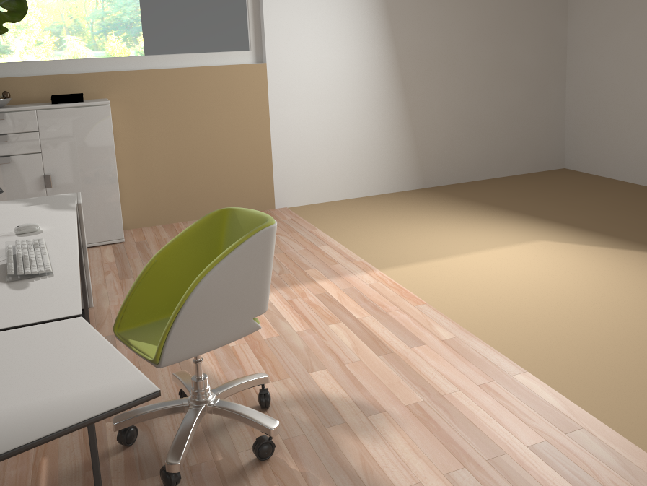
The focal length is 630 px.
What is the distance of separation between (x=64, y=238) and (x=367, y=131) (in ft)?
12.2

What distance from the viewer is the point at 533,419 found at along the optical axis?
8.21 feet

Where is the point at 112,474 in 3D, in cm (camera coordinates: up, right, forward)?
(-79, -73, 232)

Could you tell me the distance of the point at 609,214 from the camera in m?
5.07

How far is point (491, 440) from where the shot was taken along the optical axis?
239 cm

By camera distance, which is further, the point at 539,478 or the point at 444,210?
the point at 444,210

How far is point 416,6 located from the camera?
18.8 feet

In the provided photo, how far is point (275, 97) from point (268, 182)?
75 cm

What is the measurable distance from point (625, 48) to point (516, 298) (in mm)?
3537

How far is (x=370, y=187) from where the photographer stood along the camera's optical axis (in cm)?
604

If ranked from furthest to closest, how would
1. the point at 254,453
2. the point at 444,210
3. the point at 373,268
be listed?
the point at 444,210, the point at 373,268, the point at 254,453

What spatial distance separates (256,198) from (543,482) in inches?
153

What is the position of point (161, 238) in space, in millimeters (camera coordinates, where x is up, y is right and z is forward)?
(38, -1265, 5019)

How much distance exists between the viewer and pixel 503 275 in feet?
12.9

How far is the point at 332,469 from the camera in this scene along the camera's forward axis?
7.51 ft

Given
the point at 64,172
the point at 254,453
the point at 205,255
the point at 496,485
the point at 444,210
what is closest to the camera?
the point at 496,485

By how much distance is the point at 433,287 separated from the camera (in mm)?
3802

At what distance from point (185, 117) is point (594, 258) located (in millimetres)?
3309

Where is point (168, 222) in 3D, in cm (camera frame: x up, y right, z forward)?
(17, -132, 542)

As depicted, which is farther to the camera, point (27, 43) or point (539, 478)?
point (27, 43)

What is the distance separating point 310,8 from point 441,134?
1.81 metres

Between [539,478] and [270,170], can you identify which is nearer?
[539,478]

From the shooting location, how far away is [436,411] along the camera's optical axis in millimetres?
2587
